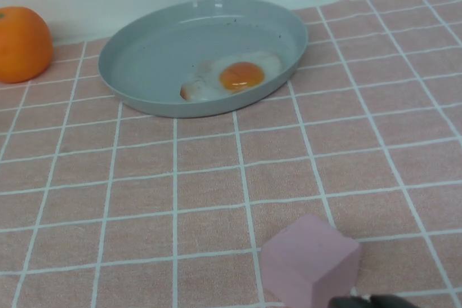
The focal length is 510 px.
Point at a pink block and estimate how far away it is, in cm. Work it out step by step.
Pixel: (308, 270)
Edges: (268, 241), (350, 291)
Apparent span = sqrt((350 - 268)**2 + (291 - 241)**2) = 96 px
Actual span ~ 4.9 cm
Depth = focal length * actual span / apparent span = 510 * 4.9 / 96 = 26.0 cm
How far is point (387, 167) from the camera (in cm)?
33.4
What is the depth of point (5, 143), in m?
0.431
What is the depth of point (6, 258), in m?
0.333
